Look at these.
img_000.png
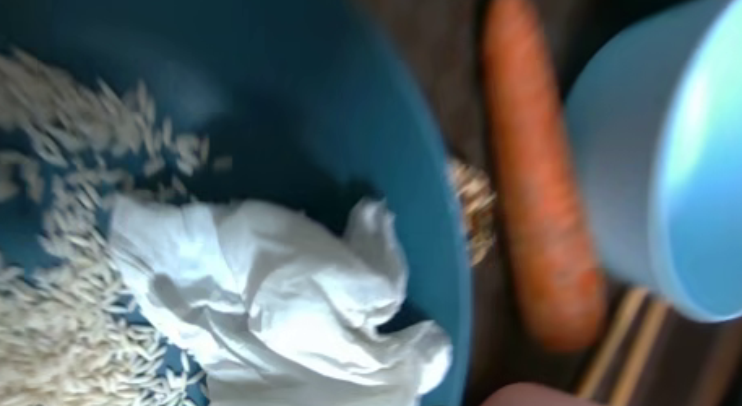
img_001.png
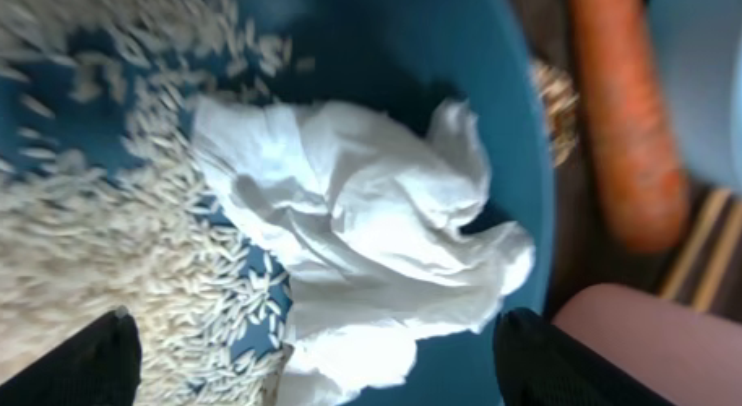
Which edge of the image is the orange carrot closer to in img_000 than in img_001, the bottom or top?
bottom
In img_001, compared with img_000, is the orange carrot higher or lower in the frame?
higher
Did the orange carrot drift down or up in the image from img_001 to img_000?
down
